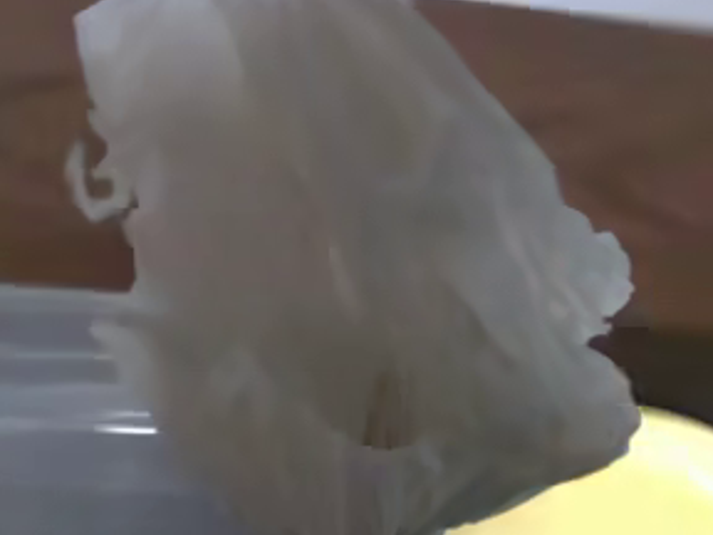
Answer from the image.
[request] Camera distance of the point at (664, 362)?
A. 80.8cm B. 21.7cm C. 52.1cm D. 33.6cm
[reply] D
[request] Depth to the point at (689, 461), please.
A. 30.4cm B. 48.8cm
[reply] A
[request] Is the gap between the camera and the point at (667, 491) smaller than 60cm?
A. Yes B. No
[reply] A
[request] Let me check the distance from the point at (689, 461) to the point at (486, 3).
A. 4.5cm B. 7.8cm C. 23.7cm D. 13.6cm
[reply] C
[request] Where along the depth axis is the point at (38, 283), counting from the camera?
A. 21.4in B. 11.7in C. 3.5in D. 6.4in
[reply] B
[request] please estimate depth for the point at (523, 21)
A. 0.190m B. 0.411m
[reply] B
